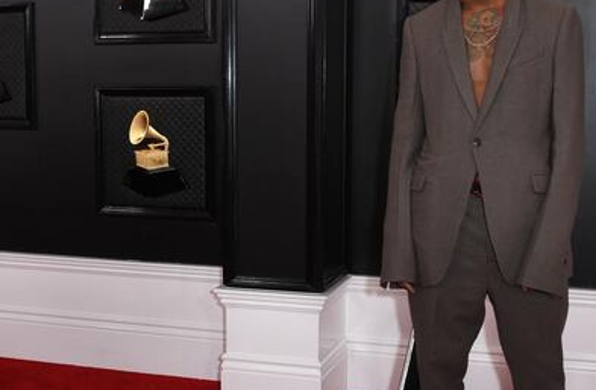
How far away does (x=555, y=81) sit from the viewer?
7.92 feet

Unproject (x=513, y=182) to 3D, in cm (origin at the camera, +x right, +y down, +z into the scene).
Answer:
(51, -3, 242)

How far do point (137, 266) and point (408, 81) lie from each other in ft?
6.13

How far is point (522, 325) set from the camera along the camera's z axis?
247 cm

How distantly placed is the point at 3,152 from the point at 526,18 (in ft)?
8.58

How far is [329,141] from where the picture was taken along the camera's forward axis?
3.59 metres

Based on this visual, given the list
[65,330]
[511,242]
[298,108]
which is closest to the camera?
[511,242]

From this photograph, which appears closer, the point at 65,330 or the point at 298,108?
the point at 298,108

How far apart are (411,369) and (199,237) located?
1572mm

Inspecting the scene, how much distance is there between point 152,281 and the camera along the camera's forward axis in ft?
13.4

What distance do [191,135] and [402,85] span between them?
1558mm

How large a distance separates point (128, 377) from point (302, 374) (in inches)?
34.7

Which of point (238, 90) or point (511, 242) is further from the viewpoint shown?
point (238, 90)

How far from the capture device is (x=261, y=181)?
3575 mm

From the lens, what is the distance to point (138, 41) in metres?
4.03

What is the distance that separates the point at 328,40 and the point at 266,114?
335 millimetres

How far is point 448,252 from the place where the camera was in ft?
8.16

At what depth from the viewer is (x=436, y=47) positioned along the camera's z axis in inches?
99.9

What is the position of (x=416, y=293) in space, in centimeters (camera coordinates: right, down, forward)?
(30, 25, 258)

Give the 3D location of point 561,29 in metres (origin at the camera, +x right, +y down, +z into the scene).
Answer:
(0.62, -0.39, 2.41)

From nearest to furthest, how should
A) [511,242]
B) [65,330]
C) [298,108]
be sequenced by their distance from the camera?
[511,242]
[298,108]
[65,330]

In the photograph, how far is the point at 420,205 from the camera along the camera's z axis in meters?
2.53
